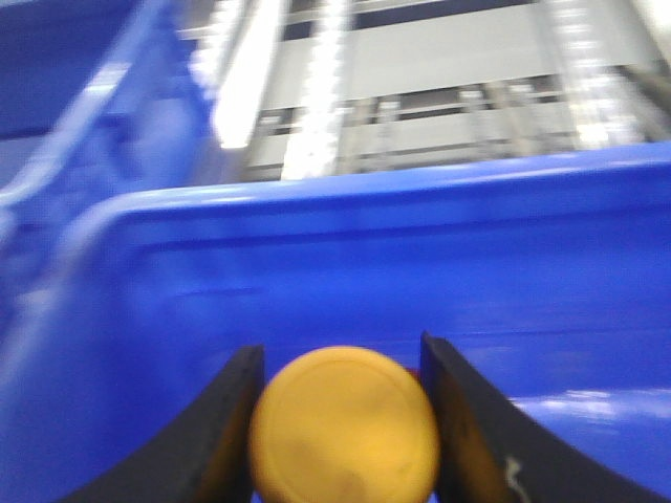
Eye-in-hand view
The spot at pixel (249, 50) lies at roughly 71 cm from the camera.
The spot at pixel (598, 237) is at a depth of 28 cm.
The estimated depth of the spot at pixel (214, 283) from the camera is 33 cm.
The distance from the camera to the spot at pixel (600, 326) exceeds that to the spot at pixel (44, 313) by 10 cm.
